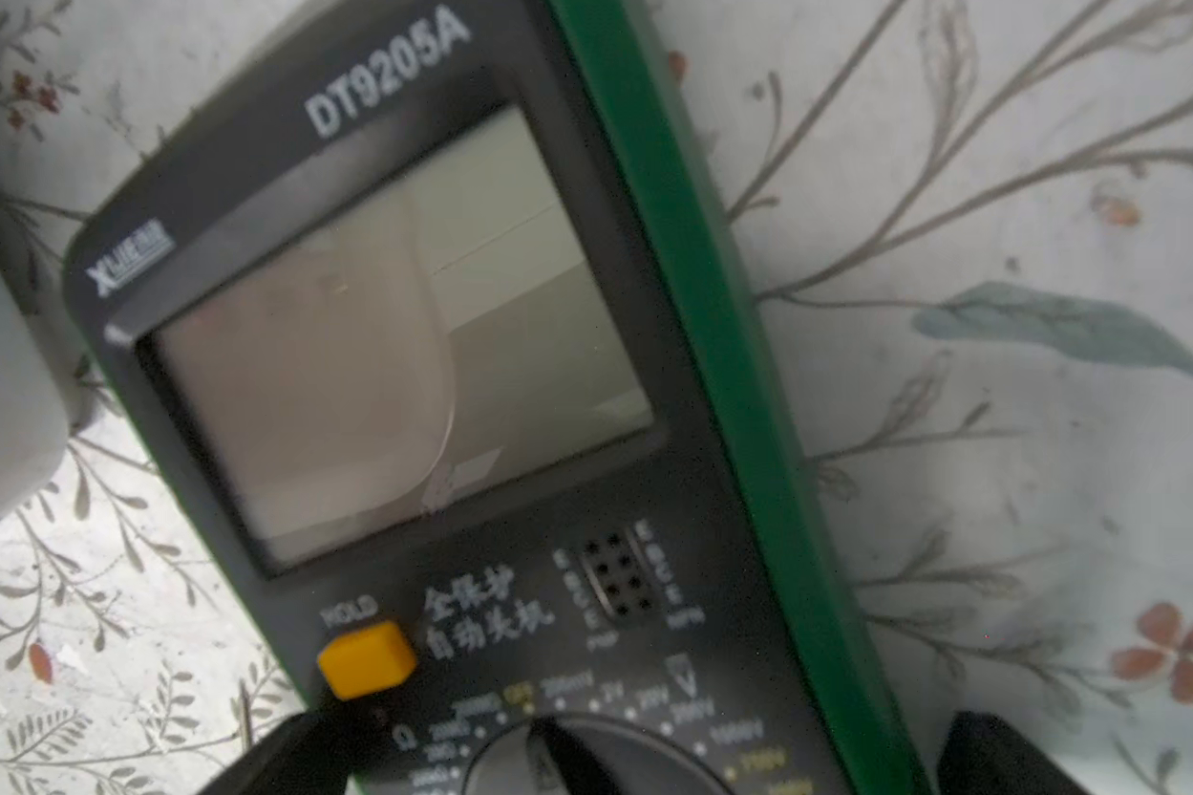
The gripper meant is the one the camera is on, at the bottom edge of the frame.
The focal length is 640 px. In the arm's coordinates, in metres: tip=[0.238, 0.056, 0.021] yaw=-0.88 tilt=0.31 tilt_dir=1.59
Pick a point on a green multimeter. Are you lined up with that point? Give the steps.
Green multimeter: pixel (405, 291)
Where the gripper would land: (651, 749)
Gap right in the picture ~ -0.032 m
Gap up in the picture ~ 0.063 m
Picture right, in the arm's axes = (cos(yaw), sin(yaw)) = (cos(-0.88), sin(-0.88)) = (0.637, -0.771)
Picture up, in the arm's axes = (-sin(yaw), cos(yaw)) = (0.771, 0.637)
Move = gap right * picture right + gap up * picture up = -0.032 * (0.637, -0.771) + 0.063 * (0.771, 0.637) = (0.028, 0.065) m
Goal = tip + move = (0.238, 0.056) + (0.028, 0.065) = (0.266, 0.121) m
Length of the move = sqrt(0.028**2 + 0.065**2) = 0.071 m
Lined up (within 0.02 m)? 0.071 >= 0.02, so no
